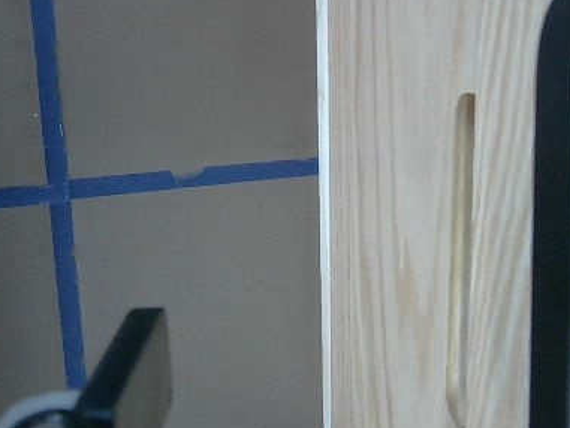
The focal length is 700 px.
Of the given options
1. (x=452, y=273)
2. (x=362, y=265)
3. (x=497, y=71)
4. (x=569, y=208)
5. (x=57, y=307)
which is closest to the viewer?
(x=569, y=208)

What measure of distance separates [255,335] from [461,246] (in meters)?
0.178

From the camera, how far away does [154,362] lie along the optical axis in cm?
13.7

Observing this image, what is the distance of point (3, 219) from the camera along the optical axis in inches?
13.38

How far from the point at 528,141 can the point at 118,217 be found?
21.9 centimetres

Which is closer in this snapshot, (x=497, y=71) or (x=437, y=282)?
(x=497, y=71)

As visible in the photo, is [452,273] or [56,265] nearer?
[452,273]

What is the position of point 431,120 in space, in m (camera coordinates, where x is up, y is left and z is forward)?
(0.034, -0.053, 0.251)

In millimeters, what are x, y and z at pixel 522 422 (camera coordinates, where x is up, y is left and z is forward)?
(-65, -74, 219)

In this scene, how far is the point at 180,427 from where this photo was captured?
396 millimetres

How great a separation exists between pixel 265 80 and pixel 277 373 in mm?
166

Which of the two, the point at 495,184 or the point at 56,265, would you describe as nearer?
the point at 495,184

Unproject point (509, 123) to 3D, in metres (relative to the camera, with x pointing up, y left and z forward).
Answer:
(0.027, -0.068, 0.207)

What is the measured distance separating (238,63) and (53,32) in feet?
0.288

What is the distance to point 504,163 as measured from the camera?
21.1 cm

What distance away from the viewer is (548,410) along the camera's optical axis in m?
0.143

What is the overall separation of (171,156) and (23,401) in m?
0.144

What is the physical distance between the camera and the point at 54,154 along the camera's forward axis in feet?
1.109

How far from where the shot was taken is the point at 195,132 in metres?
0.354

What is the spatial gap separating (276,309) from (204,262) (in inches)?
1.97

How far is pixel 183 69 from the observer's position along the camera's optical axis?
0.343 metres

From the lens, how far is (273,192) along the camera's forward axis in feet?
1.227

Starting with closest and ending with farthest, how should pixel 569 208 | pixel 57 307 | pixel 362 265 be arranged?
pixel 569 208 → pixel 362 265 → pixel 57 307
